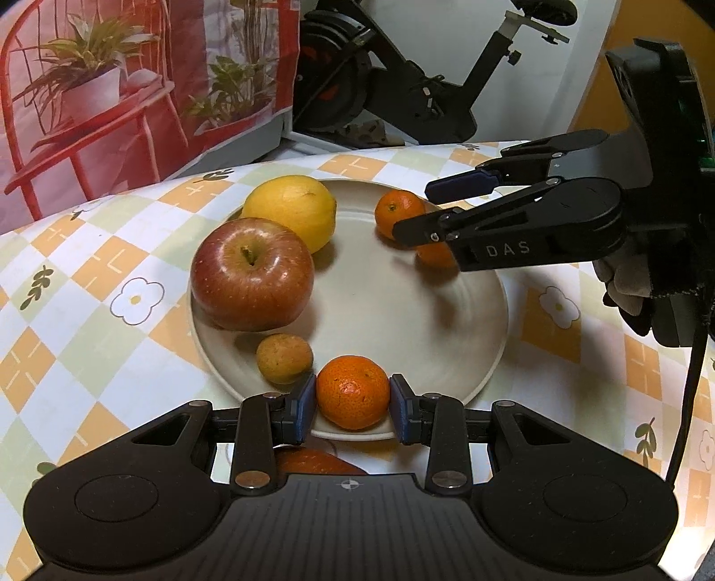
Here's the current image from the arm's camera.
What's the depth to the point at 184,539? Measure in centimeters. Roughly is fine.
4
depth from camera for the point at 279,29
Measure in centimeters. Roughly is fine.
75
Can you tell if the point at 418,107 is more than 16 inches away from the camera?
yes
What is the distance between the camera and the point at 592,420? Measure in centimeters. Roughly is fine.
18
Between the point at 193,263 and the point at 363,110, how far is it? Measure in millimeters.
1252
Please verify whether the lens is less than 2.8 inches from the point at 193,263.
no
